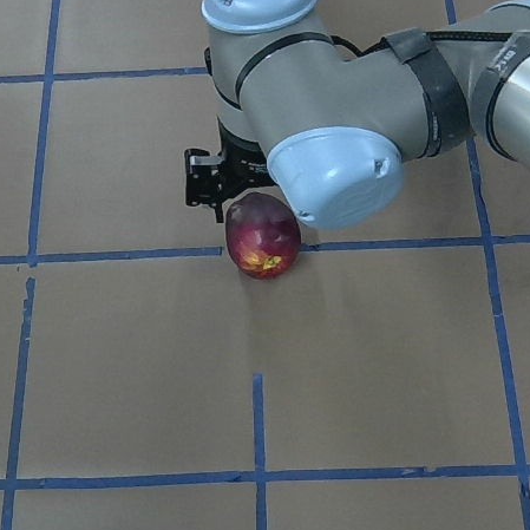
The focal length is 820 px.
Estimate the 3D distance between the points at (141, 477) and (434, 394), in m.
0.30
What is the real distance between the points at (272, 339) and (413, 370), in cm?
14.5
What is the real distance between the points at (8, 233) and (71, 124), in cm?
15.1
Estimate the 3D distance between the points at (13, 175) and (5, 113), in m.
0.09
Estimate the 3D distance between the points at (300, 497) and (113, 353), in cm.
23.5
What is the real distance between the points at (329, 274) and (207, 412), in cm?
19.3
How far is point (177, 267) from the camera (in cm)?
87.8
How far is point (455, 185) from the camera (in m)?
0.90
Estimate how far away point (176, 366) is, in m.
0.83
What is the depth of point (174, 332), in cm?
85.2
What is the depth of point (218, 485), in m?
0.78
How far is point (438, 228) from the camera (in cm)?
88.2
